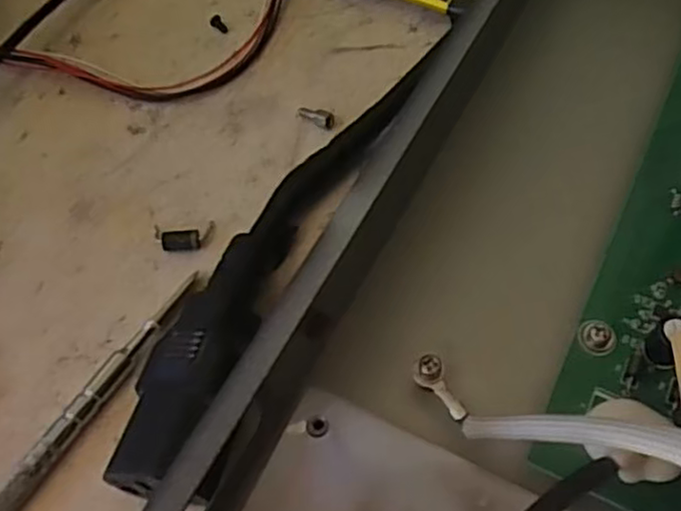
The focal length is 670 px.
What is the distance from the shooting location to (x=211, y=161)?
0.195 metres

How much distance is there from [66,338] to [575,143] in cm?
15.3

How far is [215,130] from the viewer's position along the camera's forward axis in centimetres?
20.0

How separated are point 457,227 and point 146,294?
83 millimetres

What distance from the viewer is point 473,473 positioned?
0.142 meters

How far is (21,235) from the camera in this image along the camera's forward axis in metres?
0.186

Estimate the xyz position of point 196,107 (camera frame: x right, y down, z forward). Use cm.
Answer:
(-4.3, -4.5, 20.6)

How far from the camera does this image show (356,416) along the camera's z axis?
0.485 ft

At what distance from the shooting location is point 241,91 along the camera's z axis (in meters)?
0.208

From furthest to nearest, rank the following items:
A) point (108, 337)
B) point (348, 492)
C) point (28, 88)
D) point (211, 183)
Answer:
point (28, 88)
point (211, 183)
point (108, 337)
point (348, 492)

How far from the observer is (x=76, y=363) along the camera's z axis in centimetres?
16.6

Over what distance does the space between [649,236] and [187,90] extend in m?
0.139

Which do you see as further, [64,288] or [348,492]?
[64,288]

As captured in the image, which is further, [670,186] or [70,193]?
[70,193]

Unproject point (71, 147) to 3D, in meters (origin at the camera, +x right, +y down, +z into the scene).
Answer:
(-0.077, -0.031, 0.200)

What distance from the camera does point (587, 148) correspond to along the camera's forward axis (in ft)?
0.658

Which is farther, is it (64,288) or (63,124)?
(63,124)

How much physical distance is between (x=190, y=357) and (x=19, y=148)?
0.098 metres

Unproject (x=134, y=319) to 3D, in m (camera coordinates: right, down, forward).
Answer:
(-0.051, 0.016, 0.171)

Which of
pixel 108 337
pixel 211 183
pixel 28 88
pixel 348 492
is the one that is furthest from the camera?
pixel 28 88

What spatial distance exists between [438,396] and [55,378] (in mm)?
90

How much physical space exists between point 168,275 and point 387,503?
0.080 meters

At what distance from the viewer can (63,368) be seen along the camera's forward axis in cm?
16.6
